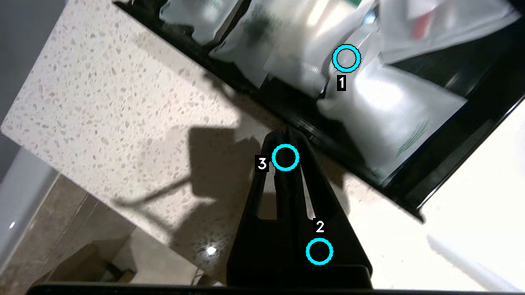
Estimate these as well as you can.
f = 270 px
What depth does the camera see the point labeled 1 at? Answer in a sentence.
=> The point labeled 1 lies at roughly 6.3 in from the camera.
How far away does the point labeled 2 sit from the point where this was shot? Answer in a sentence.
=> In camera coordinates, the point labeled 2 has a depth of 2.9 in.
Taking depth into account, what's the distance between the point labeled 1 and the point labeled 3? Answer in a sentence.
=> distance from the point labeled 1 to the point labeled 3 is roughly 3.4 in
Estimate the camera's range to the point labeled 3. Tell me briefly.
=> The depth at the point labeled 3 is 4.5 in.
